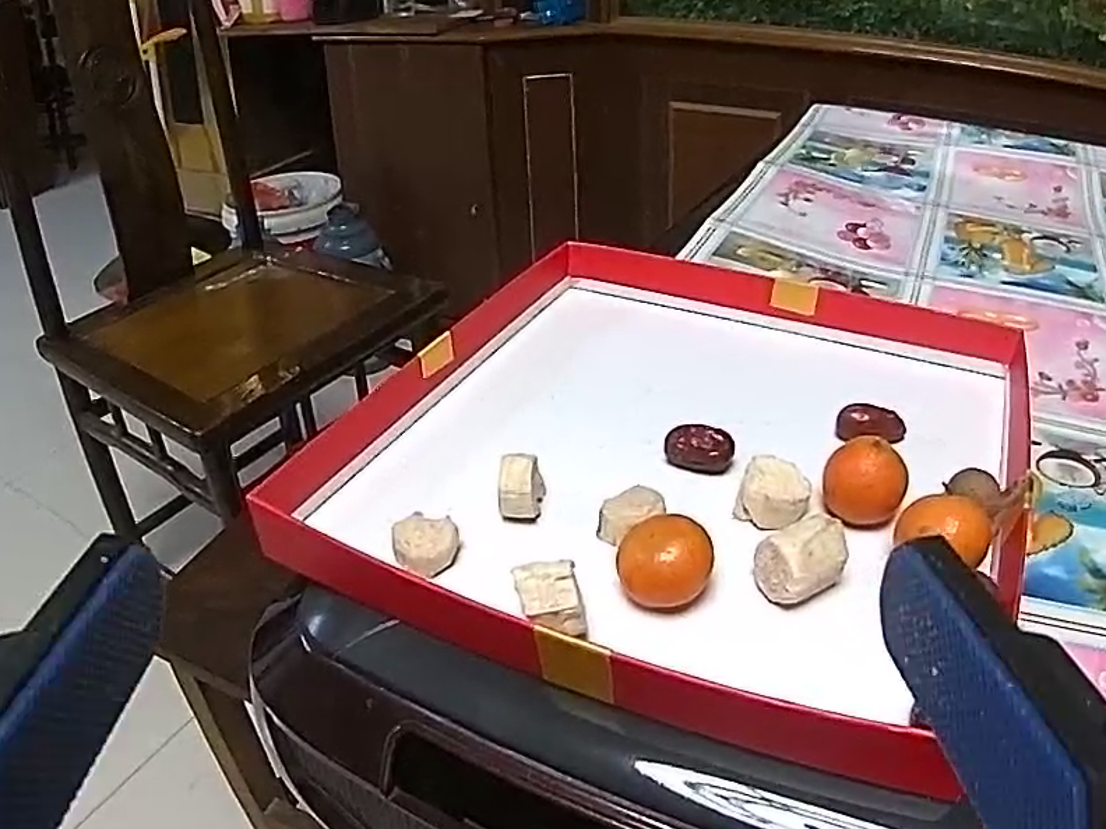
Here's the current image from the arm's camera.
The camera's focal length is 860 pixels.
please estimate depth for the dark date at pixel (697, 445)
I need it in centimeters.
33.3 cm.

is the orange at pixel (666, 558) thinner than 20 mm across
No.

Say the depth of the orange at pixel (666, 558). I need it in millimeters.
267 mm.

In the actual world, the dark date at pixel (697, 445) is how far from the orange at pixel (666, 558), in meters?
0.075 m.

